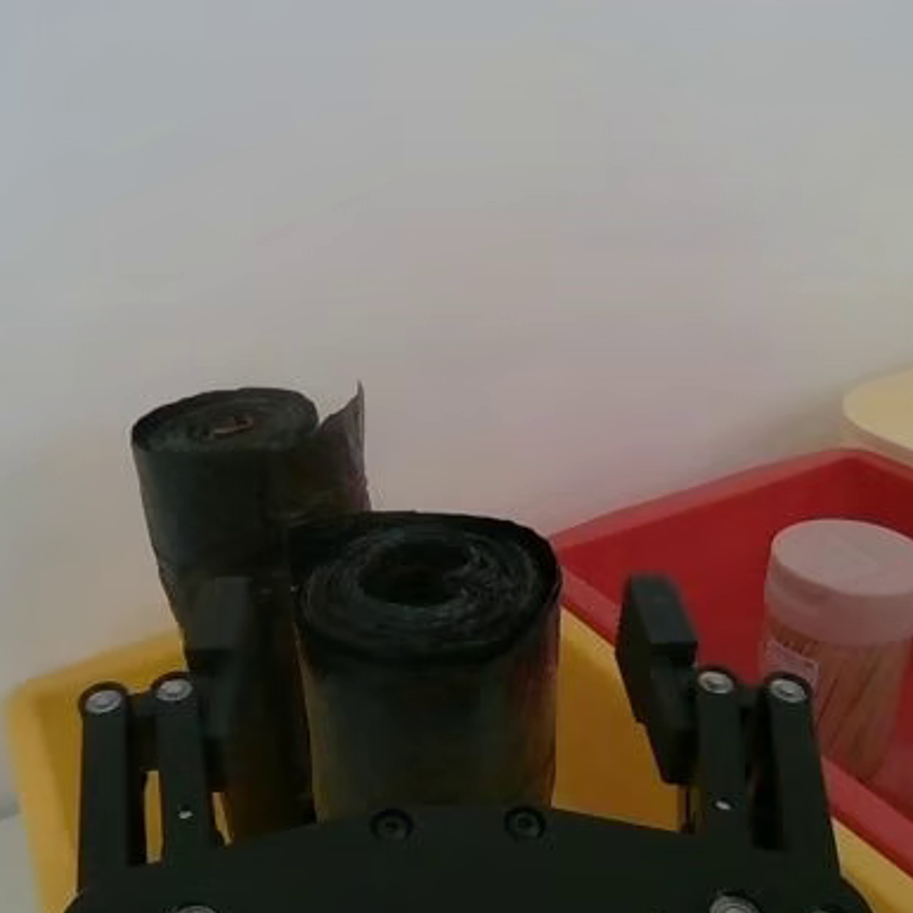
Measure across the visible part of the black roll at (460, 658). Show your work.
Physical span ≈ 4.3 cm
Opposite edges: (304, 670), (556, 651)
Apparent span = √((556 − 304)² + (670 − 651)²) = 253 px
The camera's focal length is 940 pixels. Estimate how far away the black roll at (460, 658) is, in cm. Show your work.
Depth = focal length × physical span ÷ apparent span = 940 × 4.3 ÷ 253 = 16.0 cm
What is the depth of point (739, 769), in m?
0.139
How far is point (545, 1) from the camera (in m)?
0.329
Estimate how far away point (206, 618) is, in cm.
16.3
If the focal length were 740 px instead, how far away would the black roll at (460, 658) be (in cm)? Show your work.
Depth = focal length × physical span ÷ apparent span = 740 × 4.3 ÷ 253 = 12.6 cm
